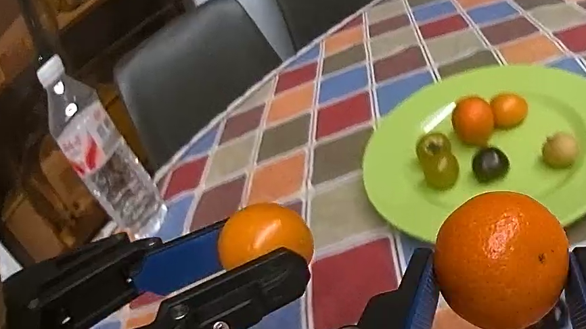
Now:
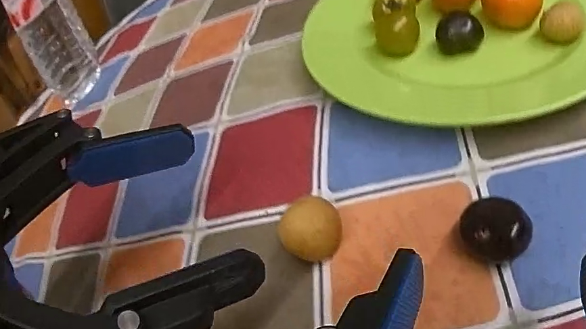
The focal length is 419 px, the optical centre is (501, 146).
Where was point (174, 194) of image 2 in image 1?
[281, 318]
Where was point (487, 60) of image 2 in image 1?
[515, 182]
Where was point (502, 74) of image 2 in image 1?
[528, 193]
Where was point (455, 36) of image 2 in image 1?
[487, 168]
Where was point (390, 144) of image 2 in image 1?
hidden
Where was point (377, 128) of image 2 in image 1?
hidden
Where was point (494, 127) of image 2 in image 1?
hidden
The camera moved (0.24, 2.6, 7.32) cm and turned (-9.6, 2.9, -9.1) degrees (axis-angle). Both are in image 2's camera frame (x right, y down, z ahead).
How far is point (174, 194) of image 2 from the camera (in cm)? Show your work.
Match in image 1: (281, 318)
Lens distortion: too large to triangulate
Depth ≈ 18.4 cm
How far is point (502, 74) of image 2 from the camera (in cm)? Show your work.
Match in image 1: (528, 193)
Lens distortion: small
With the camera's turn undone = (528, 193) rotated by (9.6, -2.9, 9.1) degrees = (505, 125)
Parallax in y = 125 − 74 = 51 px
Pixels from centre = 125 − 146 = -21 px
Depth = (focal length × move down − pixels from centre × move ahead) / parallax = (419 × 2.6 − (-21) × 7.32) / 51 = (1089.4 − (-153.72)) / 51 = 1243.12 / 51 = 24.4 cm
